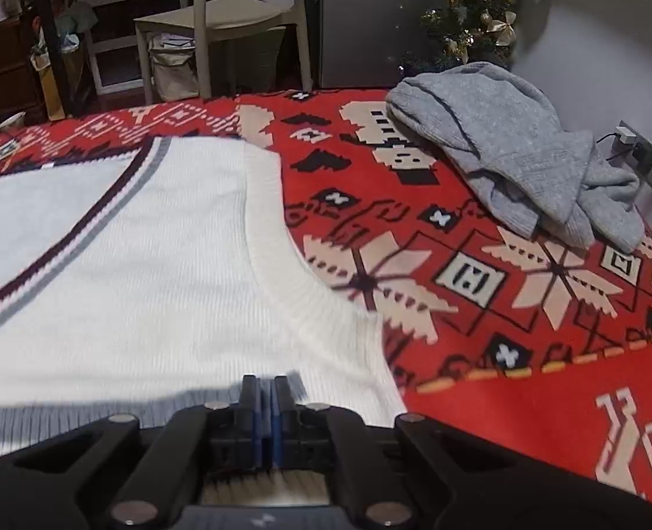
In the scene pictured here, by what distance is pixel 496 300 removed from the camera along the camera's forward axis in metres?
0.22

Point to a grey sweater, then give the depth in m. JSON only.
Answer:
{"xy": [519, 171], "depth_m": 0.257}

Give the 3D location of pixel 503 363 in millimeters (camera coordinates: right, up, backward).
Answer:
(88, -46, -195)

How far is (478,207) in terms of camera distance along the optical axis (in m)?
0.28

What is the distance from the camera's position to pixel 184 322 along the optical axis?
191 millimetres

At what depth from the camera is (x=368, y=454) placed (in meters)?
0.08

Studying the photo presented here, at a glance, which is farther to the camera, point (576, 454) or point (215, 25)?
point (215, 25)

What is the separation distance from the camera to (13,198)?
10.22 inches

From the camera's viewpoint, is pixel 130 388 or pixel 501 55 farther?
pixel 501 55

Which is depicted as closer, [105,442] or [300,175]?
[105,442]

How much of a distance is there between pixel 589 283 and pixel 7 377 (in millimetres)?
328

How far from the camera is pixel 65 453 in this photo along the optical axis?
0.211 feet

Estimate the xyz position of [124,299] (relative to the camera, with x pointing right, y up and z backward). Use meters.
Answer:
(-0.100, -0.017, -0.199)

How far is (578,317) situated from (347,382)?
5.73 inches

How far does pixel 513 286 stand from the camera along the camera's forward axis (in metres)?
0.23

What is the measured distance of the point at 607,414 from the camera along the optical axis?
0.17m

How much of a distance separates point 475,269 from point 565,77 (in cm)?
117.3

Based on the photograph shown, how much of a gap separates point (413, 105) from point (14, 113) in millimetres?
1682
